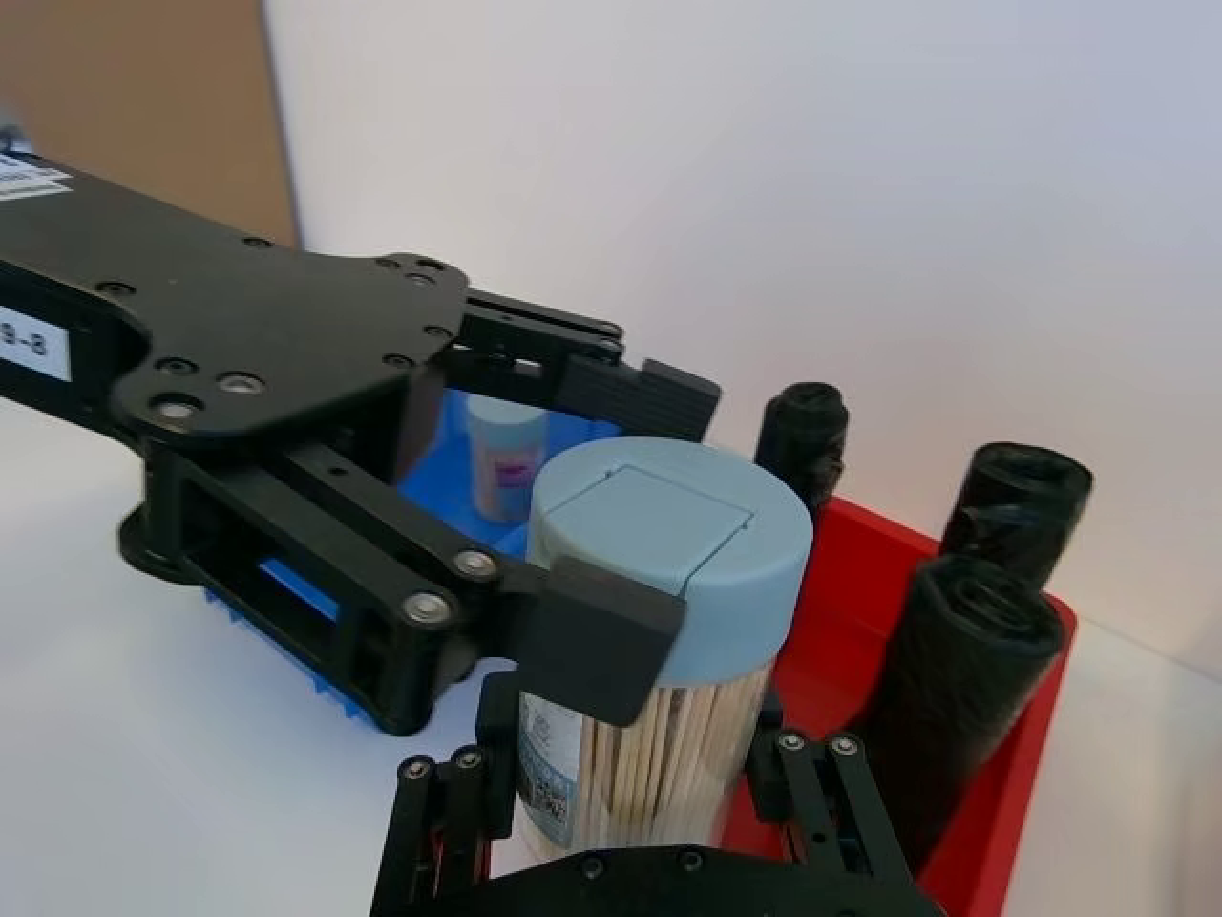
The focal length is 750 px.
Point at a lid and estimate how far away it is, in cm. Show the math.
Pixel: (673, 514)
Edge pixels: (530, 525), (797, 593)
Size in pixels = √((797 - 530)² + (593 - 525)²) = 276 px
Physical size ≈ 4.3 cm
Distance = focal length · physical size / size in pixels = 750 · 4.3 / 276 = 11.7 cm
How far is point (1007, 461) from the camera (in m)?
0.308
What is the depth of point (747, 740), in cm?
13.9
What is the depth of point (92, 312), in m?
0.112
